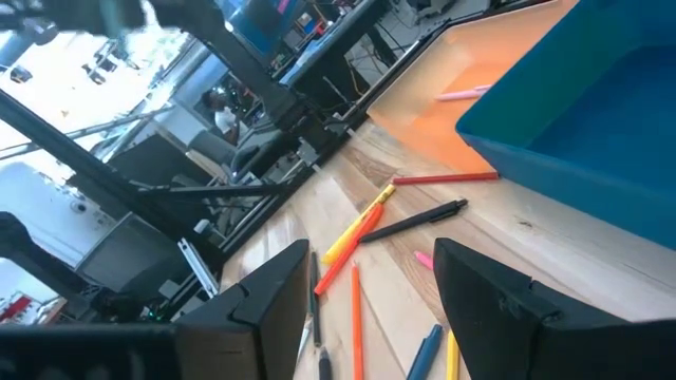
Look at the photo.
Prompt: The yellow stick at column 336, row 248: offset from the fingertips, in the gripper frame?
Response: left by 16 millimetres; down by 171 millimetres; forward by 299 millimetres

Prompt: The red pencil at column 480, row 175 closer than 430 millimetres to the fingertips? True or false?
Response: true

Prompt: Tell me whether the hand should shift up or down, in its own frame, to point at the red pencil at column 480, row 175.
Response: down

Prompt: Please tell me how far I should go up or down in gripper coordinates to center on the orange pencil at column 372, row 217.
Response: down by 130 millimetres

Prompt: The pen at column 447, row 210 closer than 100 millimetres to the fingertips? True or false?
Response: false

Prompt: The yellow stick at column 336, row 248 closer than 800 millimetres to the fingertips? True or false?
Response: true

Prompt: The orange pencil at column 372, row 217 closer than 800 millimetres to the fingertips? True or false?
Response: true

